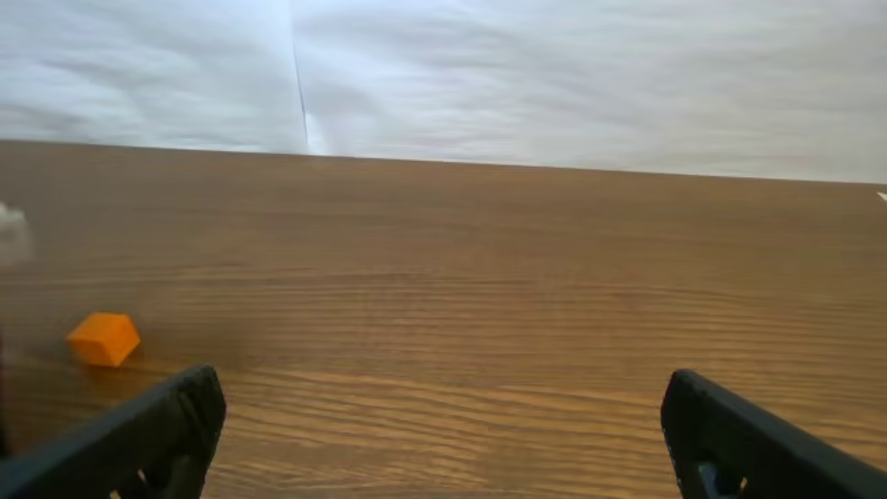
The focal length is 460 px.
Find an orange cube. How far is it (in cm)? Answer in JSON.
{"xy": [103, 340], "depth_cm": 31.1}
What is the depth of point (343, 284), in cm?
40.3
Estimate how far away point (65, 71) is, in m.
0.609
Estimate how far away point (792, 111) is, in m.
0.556
